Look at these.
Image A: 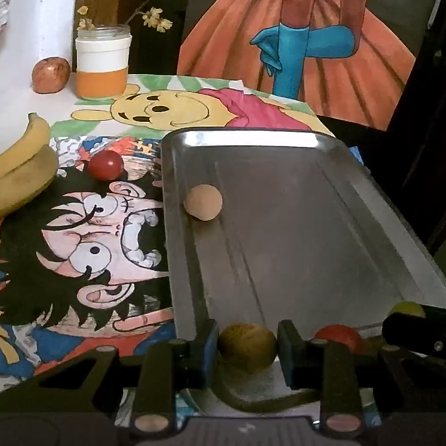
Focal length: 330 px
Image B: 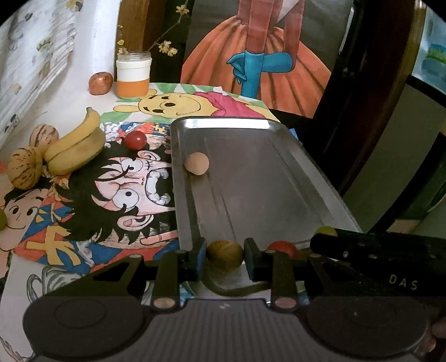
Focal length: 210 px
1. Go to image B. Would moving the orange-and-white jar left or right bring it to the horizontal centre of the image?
right
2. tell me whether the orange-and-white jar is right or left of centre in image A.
left
